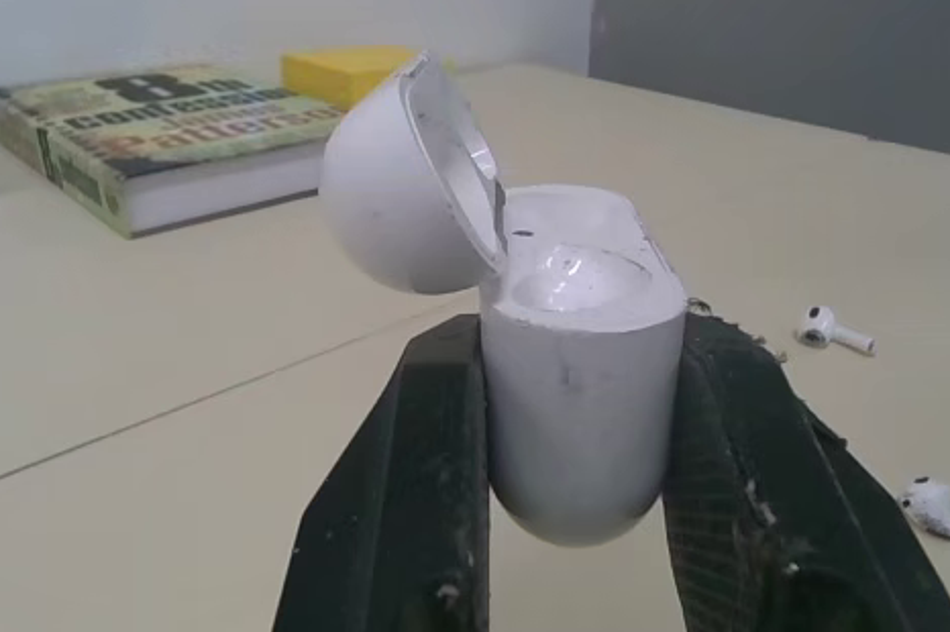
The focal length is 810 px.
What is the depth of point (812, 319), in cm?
32.2
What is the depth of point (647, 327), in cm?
7.3
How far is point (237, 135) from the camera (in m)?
0.451
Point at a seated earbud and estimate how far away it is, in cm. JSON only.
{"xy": [818, 329], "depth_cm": 31.7}
